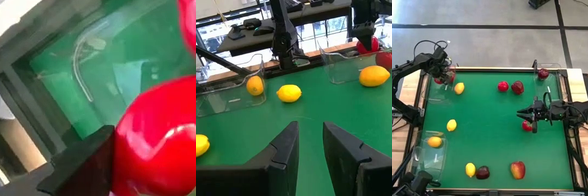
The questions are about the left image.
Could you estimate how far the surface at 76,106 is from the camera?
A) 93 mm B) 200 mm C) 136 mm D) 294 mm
B
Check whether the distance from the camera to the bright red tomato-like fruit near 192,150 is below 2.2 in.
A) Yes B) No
B
